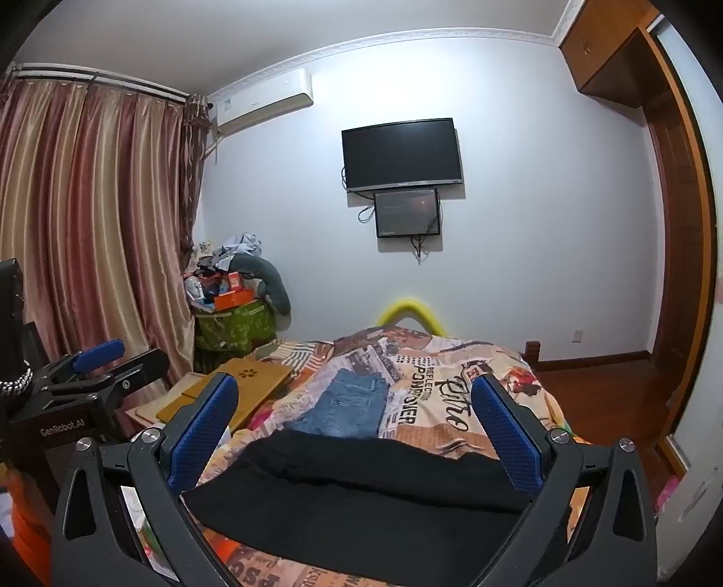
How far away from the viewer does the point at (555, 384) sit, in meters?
1.437 m.
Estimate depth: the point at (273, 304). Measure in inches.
78.8 in.
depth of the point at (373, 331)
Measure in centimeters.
113.2 cm.
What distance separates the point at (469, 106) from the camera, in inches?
54.5 in.
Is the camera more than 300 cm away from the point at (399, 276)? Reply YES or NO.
NO.
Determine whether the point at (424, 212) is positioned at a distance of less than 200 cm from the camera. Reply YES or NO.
YES.
